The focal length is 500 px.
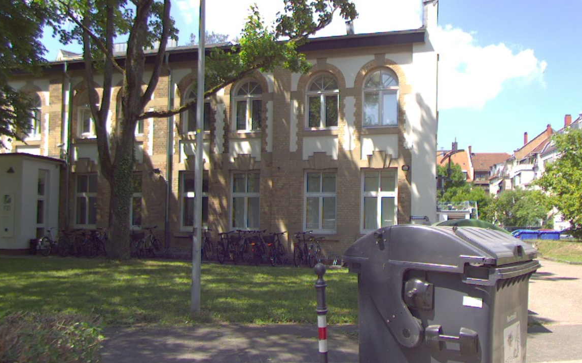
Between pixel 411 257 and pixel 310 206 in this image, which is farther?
pixel 310 206

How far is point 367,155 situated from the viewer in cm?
1756

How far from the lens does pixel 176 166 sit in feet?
64.0

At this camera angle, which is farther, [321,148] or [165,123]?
[165,123]

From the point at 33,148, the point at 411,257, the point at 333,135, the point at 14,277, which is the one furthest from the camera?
the point at 33,148

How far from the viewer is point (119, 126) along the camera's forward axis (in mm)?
13623

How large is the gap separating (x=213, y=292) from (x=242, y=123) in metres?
12.5

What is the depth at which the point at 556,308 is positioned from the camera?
318 inches

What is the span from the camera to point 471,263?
116 inches

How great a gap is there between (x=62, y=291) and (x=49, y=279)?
1.81 metres

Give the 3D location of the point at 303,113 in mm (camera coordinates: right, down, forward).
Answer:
(479, -2439, 18771)

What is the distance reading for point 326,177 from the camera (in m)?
18.7

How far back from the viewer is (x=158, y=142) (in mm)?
19722

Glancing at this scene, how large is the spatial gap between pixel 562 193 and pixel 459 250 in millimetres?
27385

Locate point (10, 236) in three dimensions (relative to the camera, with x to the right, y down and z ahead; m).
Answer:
(-10.73, 2.04, 18.95)

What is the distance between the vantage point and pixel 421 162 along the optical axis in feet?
55.8

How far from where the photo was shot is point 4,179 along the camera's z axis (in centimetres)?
1919

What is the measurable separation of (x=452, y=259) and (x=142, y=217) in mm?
18230

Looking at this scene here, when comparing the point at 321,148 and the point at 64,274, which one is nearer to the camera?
the point at 64,274

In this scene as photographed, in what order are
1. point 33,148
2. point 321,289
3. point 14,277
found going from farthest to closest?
point 33,148 → point 14,277 → point 321,289

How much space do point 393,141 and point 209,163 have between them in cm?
694

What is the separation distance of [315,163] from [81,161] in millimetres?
9866

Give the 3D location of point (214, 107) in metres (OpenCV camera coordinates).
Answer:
(-2.95, -2.74, 19.29)
